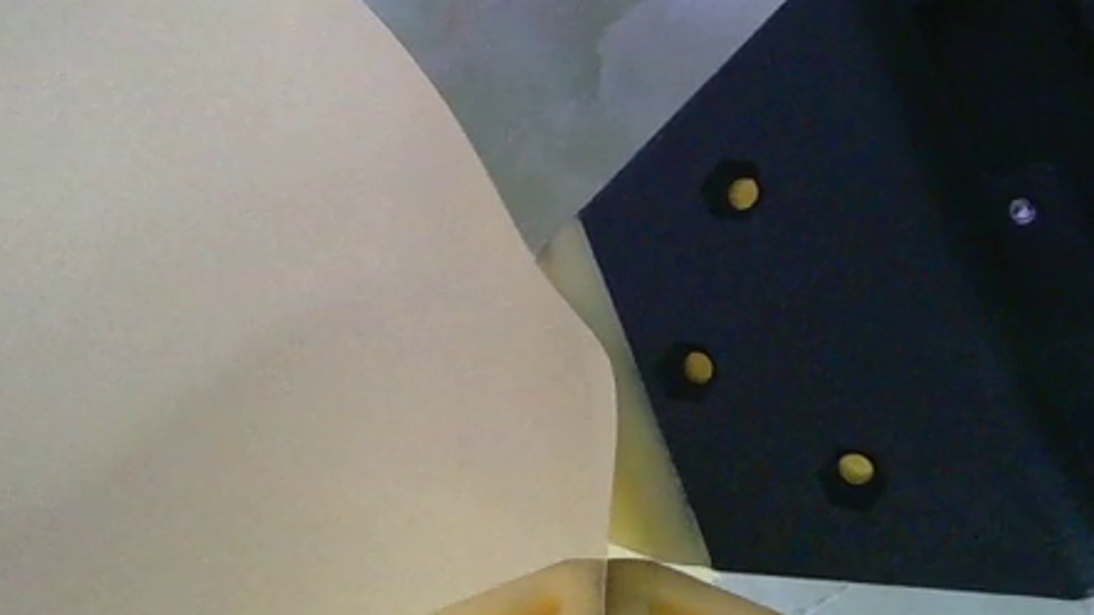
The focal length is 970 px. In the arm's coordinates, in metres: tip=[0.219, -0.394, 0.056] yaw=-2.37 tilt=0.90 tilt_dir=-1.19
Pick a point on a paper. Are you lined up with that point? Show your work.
Paper: pixel (201, 379)
Going straight down, the gripper lands at: (456, 548)
Gap right in the picture ≈ -0.036 m
Gap up in the picture ≈ 0.021 m
Picture right, in the arm's axes = (cos(yaw), sin(yaw)) = (cos(-2.37), sin(-2.37)) = (-0.717, -0.697)
Picture up, in the arm's axes = (-sin(yaw), cos(yaw)) = (0.697, -0.717)
Move = gap right * picture right + gap up * picture up = -0.036 * (-0.717, -0.697) + 0.021 * (0.697, -0.717) = (0.040, 0.010) m
New position = tip + move = (0.219, -0.394) + (0.040, 0.010) = (0.259, -0.384) m
Distance to move = sqrt(0.040^2 + 0.010^2) = 0.041 m
Lined up (within 0.02 m)? 0.041 >= 0.02, so no
